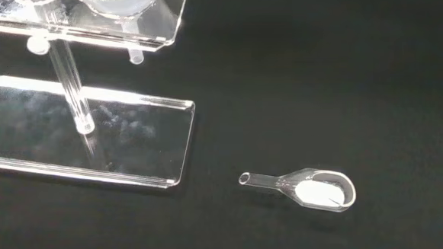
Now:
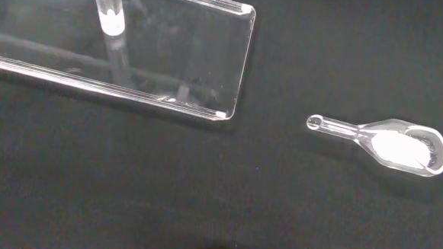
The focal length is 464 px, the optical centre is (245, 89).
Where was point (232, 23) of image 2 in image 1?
[178, 115]
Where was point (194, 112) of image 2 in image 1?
[149, 183]
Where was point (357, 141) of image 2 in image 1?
[279, 189]
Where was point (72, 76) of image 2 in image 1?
[56, 166]
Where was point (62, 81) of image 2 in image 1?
[48, 171]
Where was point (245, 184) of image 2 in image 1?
[193, 234]
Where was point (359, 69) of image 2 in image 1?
[281, 136]
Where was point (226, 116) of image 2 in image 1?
[174, 182]
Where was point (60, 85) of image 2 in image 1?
[46, 175]
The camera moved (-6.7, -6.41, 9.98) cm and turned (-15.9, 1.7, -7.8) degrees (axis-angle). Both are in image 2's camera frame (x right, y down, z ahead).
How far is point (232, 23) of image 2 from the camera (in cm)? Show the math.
Same point in image 1: (178, 115)
Lens distortion: small
With the camera's turn undone = (178, 115) rotated by (15.9, -1.7, 7.8) degrees = (168, -26)
Shift in x = 168 - 232 = -64 px
Pixels from centre = 168 - 245 = -77 px
Depth = (focal length * move right - pixels from centre * move ahead) / shift = (464 * (-6.7) - (-77) * 9.98) / (-64) = (-3108.8 - (-768.46)) / (-64) = -2340.34 / (-64) = 36.6 cm
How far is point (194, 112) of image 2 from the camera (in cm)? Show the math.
Same point in image 1: (149, 183)
Lens distortion: small
With the camera's turn undone = (149, 183) rotated by (15.9, -1.7, 7.8) degrees = (133, 39)
Shift in y = 39 - 112 = -73 px
Pixels from centre = 39 - 89 = -50 px
Depth = (focal length * move down - pixels from centre * move ahead) / shift = (464 * (-6.41) - (-50) * 9.98) / (-73) = (-2974.24 - (-499)) / (-73) = -2475.24 / (-73) = 33.9 cm
